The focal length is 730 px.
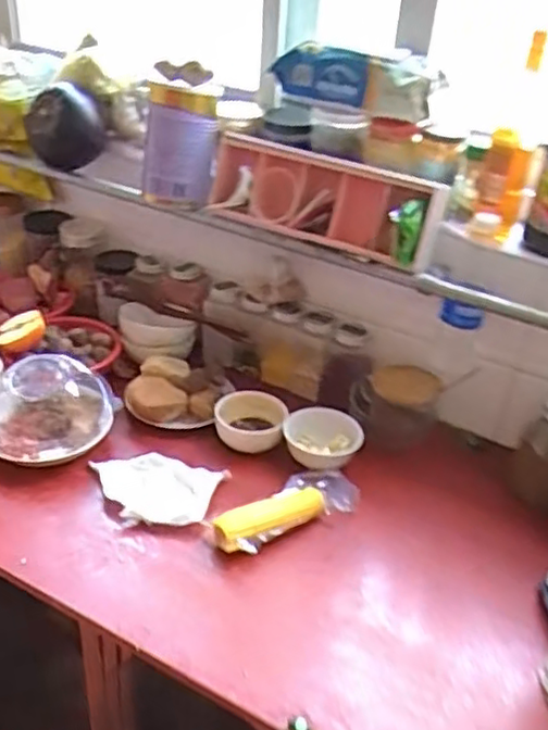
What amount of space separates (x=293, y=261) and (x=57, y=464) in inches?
17.12

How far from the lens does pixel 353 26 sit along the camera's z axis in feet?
4.03

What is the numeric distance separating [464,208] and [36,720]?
1.12m

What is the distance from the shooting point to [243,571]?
0.86 m

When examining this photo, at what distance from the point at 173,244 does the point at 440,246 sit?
0.43 m

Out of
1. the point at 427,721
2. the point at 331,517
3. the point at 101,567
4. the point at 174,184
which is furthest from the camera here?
the point at 174,184

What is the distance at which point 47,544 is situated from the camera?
33.85 inches

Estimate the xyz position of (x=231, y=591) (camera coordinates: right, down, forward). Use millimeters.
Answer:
(-50, 264, 832)

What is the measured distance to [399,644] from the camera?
2.608 feet

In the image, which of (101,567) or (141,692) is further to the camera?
(141,692)

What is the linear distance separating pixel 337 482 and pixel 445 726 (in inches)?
13.53

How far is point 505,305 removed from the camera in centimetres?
95.2

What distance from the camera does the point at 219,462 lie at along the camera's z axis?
101.9cm

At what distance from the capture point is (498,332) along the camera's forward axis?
1003 mm

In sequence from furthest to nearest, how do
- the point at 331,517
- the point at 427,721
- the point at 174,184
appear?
1. the point at 174,184
2. the point at 331,517
3. the point at 427,721

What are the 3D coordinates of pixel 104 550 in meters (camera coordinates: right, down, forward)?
(-0.206, 0.226, 0.872)

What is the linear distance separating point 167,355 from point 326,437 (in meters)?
0.30

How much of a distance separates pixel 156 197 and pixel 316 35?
376 mm

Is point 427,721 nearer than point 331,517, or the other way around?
point 427,721

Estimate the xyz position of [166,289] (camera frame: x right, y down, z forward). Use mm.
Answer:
(-182, -127, 1245)

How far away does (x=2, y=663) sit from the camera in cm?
119.2

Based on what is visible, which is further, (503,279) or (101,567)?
(503,279)

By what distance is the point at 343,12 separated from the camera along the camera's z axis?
119.3cm
